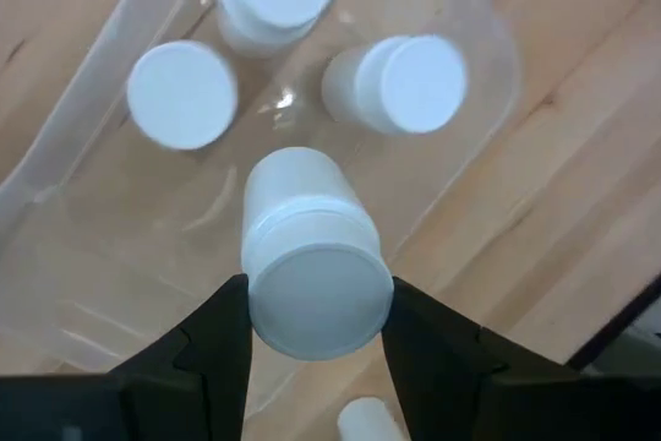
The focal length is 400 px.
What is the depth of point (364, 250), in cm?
9.1
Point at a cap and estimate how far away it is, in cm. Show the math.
Location: (182, 93)
Opposite edges: (143, 56), (221, 134)
Apparent size = √((221 - 143)² + (134 - 56)²) = 110 px
Real size ≈ 3.6 cm
Depth = focal length · real size / apparent size = 400 · 3.6 / 110 = 13.1 cm
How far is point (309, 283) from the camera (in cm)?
9.3
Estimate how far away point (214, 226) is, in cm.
23.1
